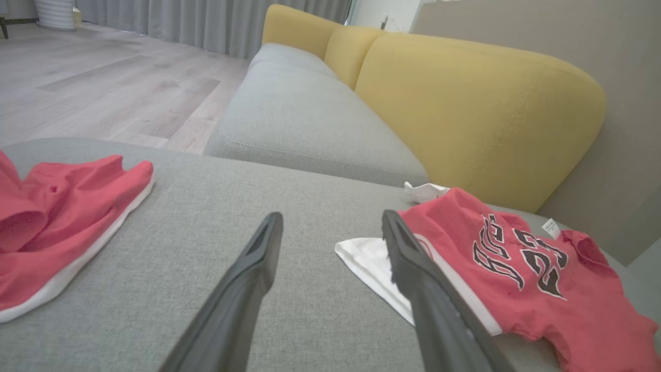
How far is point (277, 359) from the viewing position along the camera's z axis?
0.167 m

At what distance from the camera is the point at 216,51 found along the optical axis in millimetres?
3114

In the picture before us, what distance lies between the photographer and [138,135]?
1.050 meters

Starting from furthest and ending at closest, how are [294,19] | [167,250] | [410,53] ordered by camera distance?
1. [294,19]
2. [410,53]
3. [167,250]

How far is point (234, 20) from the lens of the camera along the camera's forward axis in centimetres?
297.9

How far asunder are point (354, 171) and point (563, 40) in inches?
31.18

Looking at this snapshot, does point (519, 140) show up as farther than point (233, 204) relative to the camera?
Yes

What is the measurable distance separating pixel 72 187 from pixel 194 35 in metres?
3.677

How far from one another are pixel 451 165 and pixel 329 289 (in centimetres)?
58.0

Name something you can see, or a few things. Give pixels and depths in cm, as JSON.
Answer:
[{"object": "grey sofa", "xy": [289, 119], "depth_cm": 62.4}]

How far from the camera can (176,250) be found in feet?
0.698

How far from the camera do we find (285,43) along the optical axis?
8.011 ft

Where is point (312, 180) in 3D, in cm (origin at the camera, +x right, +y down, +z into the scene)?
(-2.8, -2.6, 39.4)

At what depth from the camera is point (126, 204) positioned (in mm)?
231

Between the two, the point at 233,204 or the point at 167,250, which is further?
the point at 233,204

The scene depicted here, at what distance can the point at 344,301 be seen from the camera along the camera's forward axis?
215 millimetres

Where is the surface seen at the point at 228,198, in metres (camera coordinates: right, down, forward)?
(-0.118, 0.001, 0.291)

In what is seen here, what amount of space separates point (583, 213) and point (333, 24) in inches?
101.47
